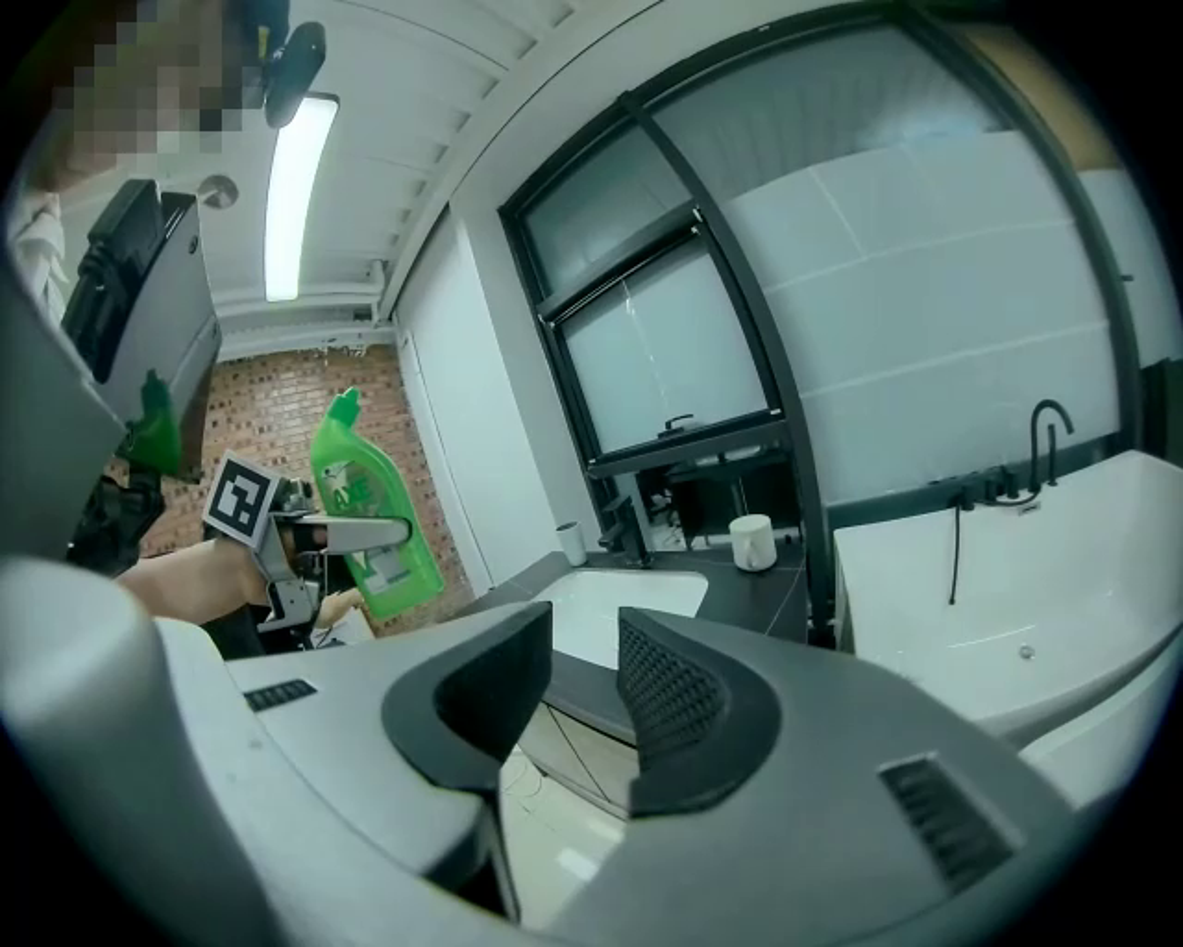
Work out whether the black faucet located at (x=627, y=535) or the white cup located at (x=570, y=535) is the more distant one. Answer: white cup
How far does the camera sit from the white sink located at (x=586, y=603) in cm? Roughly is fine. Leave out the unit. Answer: 62
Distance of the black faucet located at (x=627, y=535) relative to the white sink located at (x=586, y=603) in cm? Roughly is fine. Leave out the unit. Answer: 20
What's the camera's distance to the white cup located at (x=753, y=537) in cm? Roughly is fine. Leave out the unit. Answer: 47
